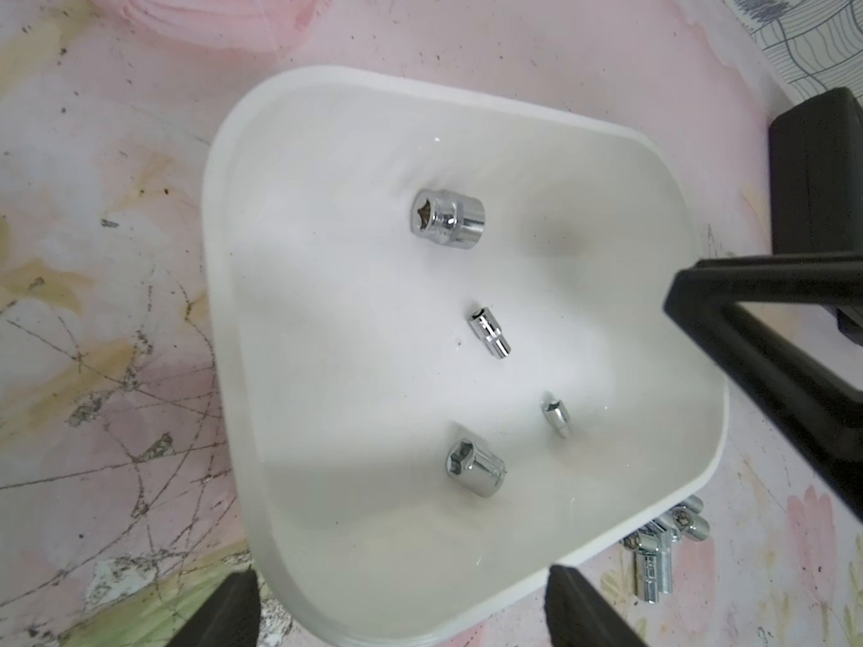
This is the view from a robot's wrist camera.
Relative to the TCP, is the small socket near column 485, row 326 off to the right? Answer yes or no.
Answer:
Yes.
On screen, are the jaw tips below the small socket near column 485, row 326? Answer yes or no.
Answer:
Yes.
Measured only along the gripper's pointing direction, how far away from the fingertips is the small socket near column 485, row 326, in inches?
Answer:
5.7 inches.
